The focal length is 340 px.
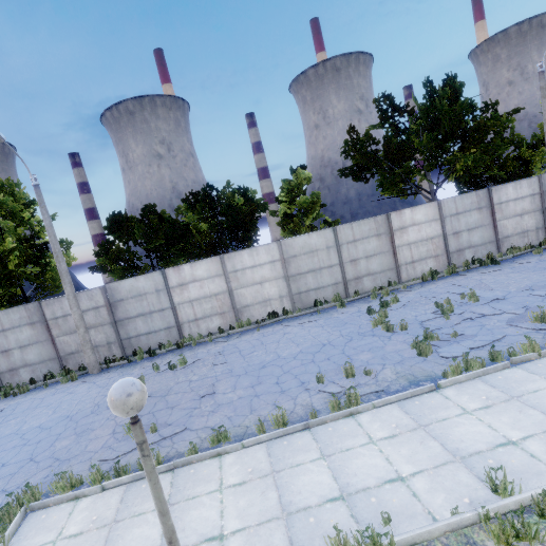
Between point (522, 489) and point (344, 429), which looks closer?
point (522, 489)

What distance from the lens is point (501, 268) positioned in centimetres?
1638

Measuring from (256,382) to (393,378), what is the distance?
3.93 metres

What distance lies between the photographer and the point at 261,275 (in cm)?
1691

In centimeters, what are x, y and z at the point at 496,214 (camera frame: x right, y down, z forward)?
(1185, -307, 1872)

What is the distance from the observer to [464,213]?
18426 millimetres

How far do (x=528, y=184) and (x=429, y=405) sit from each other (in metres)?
17.1

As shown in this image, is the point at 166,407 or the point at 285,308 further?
the point at 285,308

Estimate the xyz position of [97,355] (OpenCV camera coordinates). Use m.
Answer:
(-8.52, 4.00, 15.88)

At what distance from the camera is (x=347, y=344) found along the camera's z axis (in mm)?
11594

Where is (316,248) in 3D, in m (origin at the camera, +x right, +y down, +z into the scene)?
(2.13, -1.20, 17.13)

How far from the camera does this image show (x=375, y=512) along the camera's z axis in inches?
199

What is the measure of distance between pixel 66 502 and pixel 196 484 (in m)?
2.86

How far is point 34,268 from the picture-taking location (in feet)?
53.6

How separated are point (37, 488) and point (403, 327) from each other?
35.9 ft

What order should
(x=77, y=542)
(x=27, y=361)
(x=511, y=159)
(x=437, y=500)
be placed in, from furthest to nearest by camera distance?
(x=511, y=159) → (x=27, y=361) → (x=77, y=542) → (x=437, y=500)

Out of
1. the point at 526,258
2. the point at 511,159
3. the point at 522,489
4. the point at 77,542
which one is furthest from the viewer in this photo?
the point at 511,159

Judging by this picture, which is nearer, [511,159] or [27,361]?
[27,361]

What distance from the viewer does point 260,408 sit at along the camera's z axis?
872 cm

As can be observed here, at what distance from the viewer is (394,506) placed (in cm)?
510

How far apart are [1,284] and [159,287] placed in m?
7.82

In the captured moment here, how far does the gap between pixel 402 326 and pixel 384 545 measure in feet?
26.9

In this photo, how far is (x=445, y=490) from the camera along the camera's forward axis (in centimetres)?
520
